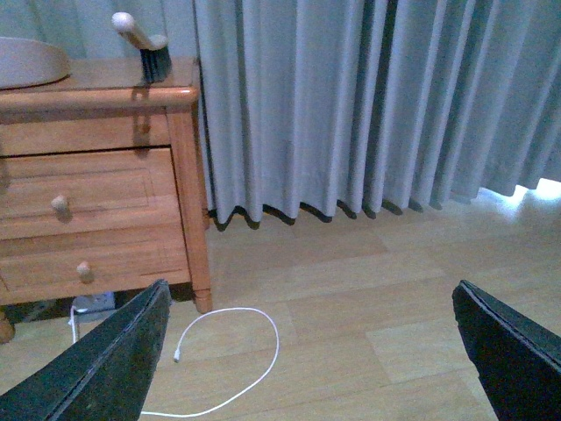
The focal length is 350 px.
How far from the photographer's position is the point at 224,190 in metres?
0.98

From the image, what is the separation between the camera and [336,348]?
76.0 centimetres

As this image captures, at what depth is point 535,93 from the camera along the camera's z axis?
102.5 cm

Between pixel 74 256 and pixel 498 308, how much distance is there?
2.331 feet

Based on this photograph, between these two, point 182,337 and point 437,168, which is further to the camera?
point 437,168

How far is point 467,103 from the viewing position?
98.5 centimetres

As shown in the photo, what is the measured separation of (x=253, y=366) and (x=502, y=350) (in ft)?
2.29

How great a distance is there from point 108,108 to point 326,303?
2.127ft

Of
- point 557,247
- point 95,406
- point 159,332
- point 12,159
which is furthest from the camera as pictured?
point 557,247

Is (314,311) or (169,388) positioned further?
(314,311)

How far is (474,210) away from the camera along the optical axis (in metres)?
1.28

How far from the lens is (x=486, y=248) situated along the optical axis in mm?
1100

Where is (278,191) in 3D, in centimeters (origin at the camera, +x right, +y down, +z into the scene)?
(-0.6, -6.8, 104.1)

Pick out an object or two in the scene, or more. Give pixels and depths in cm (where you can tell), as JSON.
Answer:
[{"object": "white cable", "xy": [278, 340]}, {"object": "nightstand", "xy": [96, 175], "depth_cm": 58.4}]

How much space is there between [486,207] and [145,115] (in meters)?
1.24

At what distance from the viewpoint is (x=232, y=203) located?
1.02 metres

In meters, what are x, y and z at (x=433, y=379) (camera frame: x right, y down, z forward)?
(0.309, 0.333, 0.699)

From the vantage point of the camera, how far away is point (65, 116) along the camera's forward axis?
53.0 centimetres
